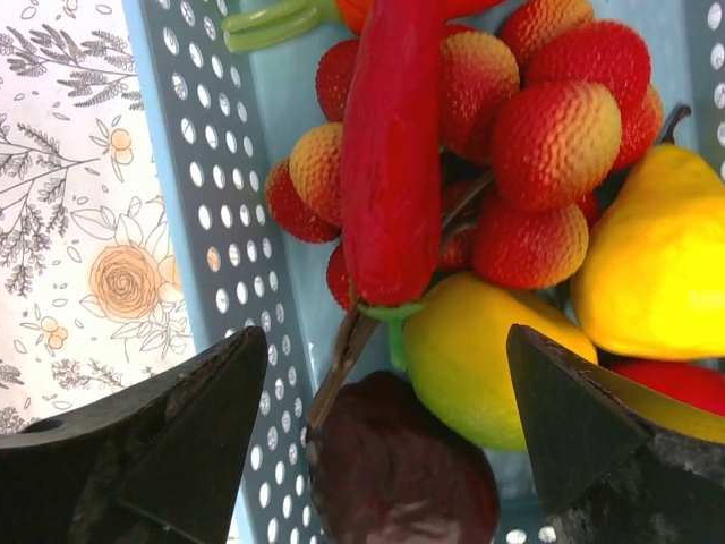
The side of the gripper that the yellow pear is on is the right.
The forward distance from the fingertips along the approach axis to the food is 3.1 cm.
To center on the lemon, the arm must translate right.
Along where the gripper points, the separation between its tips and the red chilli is 3.3 cm.
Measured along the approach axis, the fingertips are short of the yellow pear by 1.9 cm.
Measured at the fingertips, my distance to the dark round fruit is 6.2 cm.
